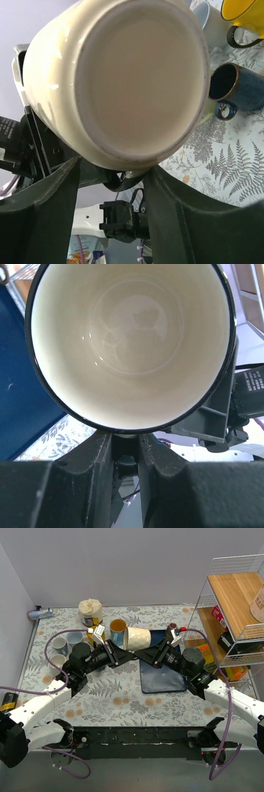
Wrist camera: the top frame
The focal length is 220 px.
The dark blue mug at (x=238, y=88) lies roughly 26 cm from the fingertips.
